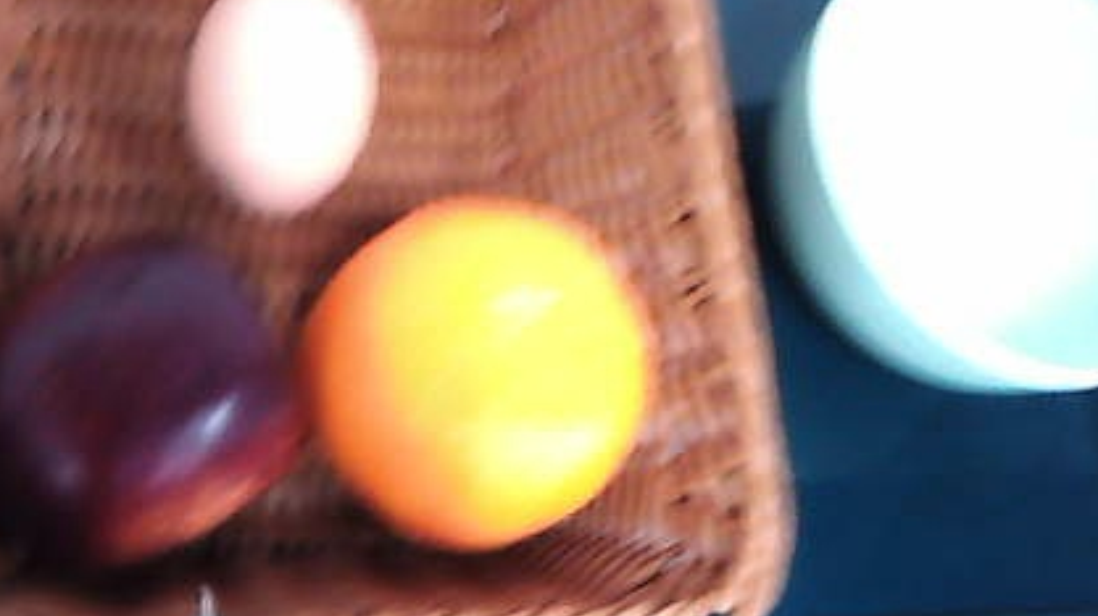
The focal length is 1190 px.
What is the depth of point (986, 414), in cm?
39.0
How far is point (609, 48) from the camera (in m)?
0.319
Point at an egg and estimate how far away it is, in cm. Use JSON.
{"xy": [283, 72], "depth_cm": 27.6}
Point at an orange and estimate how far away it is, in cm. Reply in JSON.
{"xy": [475, 343], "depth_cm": 24.9}
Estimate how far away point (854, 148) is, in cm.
38.0
